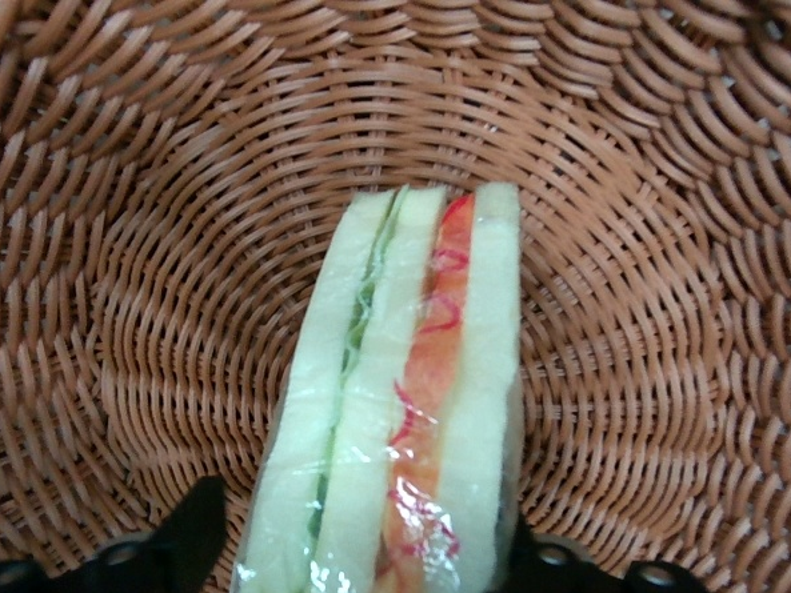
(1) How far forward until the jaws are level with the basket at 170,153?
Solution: Close to 1.9 centimetres.
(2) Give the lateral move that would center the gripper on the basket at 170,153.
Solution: 5.9 centimetres left.
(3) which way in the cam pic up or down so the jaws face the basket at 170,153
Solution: Move the hand up.
